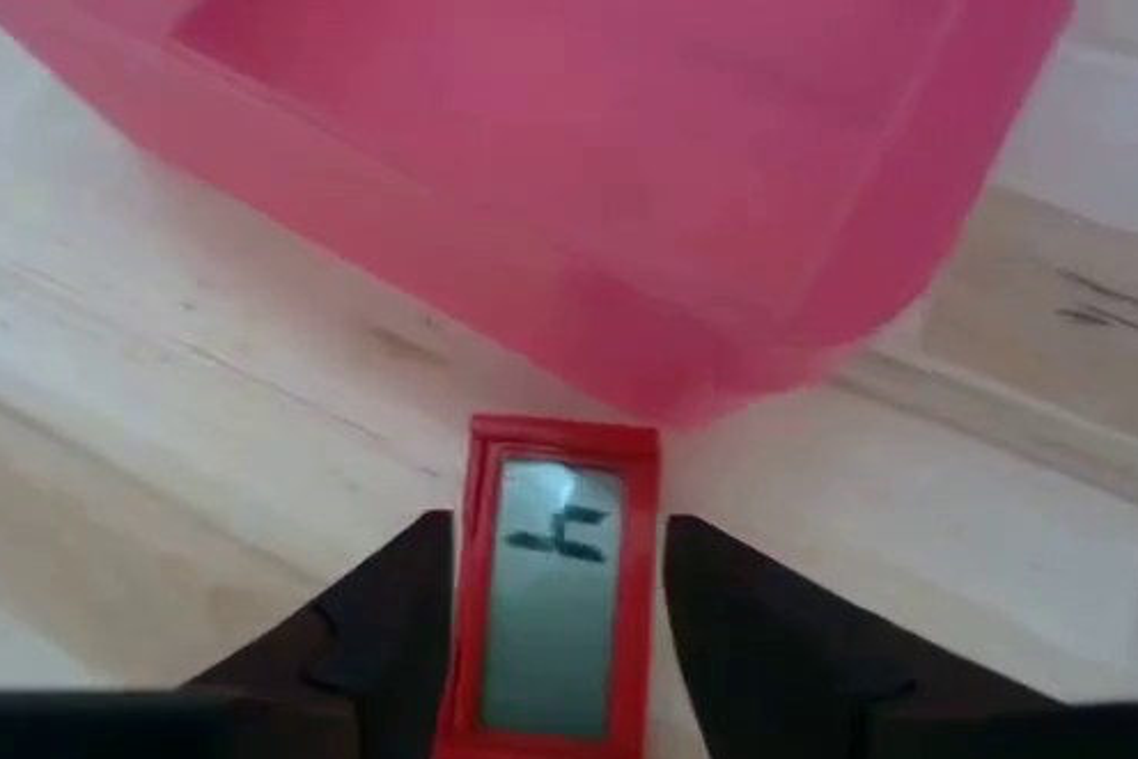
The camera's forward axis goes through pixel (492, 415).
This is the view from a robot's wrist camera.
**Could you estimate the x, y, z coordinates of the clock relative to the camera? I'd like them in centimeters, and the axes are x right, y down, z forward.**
(0.9, 4.7, 11.8)

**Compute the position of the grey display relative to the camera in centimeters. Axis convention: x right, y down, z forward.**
(1.2, 1.7, 12.8)

